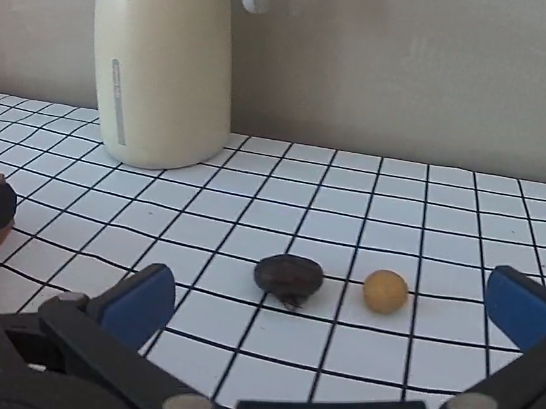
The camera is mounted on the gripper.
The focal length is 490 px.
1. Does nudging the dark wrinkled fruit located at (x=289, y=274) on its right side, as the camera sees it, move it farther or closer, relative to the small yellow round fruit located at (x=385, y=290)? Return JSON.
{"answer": "farther"}
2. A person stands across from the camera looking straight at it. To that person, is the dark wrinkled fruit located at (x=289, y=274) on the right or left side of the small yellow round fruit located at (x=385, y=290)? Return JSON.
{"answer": "right"}
